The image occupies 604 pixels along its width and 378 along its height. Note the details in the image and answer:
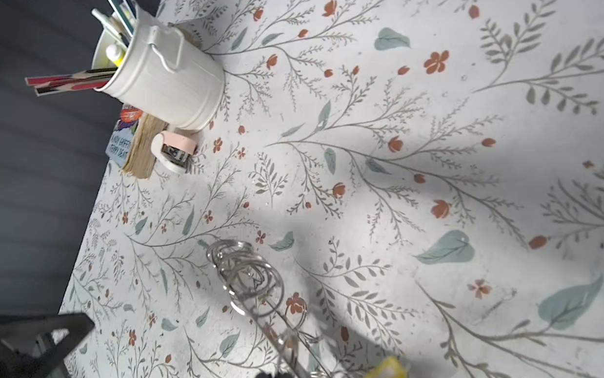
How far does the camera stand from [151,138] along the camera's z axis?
43.7 centimetres

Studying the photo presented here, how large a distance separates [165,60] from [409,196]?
0.263m

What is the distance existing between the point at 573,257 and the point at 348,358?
0.468ft

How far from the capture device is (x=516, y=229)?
0.643ft

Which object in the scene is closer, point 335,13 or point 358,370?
point 358,370

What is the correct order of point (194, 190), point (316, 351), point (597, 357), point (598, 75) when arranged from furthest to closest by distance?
1. point (194, 190)
2. point (316, 351)
3. point (598, 75)
4. point (597, 357)

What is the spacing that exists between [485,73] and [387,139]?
0.071 meters

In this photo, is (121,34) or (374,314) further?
(121,34)

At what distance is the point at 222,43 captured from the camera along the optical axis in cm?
42.2

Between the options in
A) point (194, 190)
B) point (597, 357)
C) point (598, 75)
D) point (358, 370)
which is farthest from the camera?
point (194, 190)

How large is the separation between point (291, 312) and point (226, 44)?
1.032 feet

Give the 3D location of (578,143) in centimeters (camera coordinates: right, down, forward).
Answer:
(14.7, -2.2, 19.1)

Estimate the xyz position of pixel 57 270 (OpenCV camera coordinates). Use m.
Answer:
(-0.460, 0.144, 0.572)

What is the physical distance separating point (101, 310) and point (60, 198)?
0.236 metres

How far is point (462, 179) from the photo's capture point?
0.717 feet

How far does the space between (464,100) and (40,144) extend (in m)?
0.626

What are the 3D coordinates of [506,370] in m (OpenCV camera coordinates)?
(0.109, 0.092, 0.182)

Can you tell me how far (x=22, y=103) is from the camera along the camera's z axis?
0.500 meters

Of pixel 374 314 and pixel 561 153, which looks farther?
pixel 374 314

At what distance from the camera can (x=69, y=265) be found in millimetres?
586

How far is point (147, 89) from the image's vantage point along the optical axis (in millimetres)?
333

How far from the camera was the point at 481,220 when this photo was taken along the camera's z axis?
207 mm

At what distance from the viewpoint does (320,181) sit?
282 millimetres
